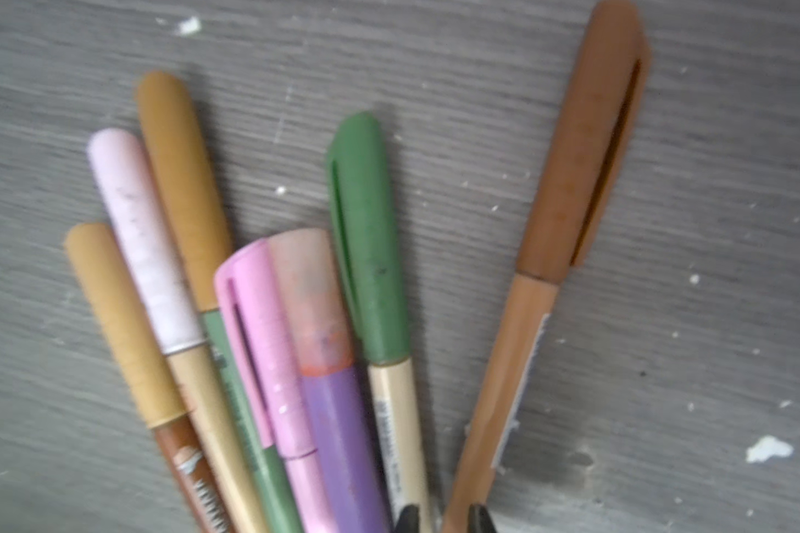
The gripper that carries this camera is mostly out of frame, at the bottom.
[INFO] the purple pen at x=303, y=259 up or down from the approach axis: up
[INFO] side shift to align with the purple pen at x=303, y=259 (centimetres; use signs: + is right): -4.0
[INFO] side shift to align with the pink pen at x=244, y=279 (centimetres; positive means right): -5.5
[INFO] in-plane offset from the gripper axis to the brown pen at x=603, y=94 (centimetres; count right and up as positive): +3.2, +9.1
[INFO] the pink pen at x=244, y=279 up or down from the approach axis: up
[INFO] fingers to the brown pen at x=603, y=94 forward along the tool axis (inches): 1.2
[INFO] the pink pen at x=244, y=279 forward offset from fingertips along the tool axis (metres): 0.026
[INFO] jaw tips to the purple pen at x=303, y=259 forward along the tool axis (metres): 0.029
